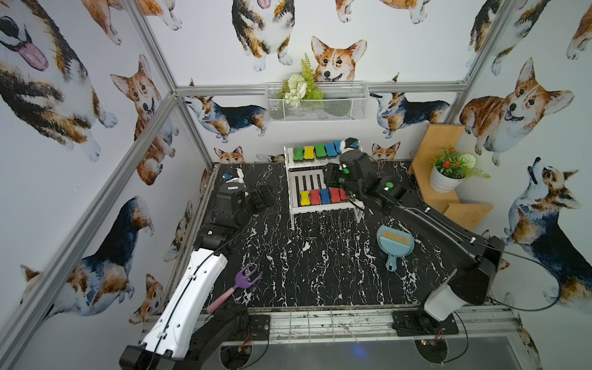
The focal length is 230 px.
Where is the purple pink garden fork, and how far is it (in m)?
(242, 280), 0.852 m
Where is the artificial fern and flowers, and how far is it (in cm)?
(298, 88), 80.5 cm
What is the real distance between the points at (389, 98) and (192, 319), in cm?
102.4
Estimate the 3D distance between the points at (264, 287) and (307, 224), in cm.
30.3
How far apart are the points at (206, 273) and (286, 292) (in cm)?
44.5
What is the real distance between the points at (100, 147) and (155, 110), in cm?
28.3
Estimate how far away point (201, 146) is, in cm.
114.4
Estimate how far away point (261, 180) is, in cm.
117.4
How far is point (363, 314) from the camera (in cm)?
79.0
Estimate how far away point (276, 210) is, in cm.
105.6
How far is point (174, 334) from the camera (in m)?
0.39
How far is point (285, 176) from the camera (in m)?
0.88
